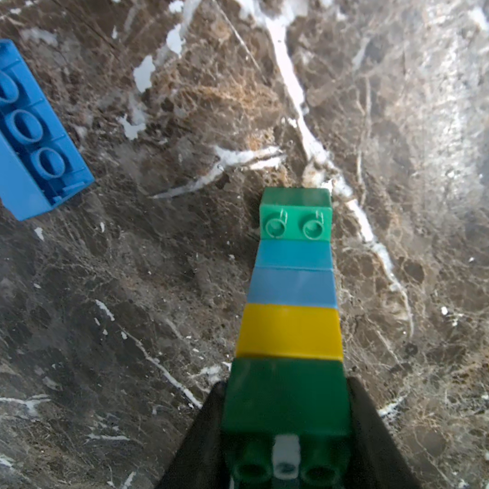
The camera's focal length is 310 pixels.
Can u tell how long the yellow brick near <282, 331> is
Reply in plain English. Answer: Judging from the image, the yellow brick near <282, 331> is about 31mm long.
i need the depth for the yellow brick near <282, 331>
Reply in plain English. Answer: The camera sees the yellow brick near <282, 331> at a depth of 96mm.
How much is the width of the yellow brick near <282, 331>? Reply in plain English. Answer: The width across the yellow brick near <282, 331> works out to 16mm.
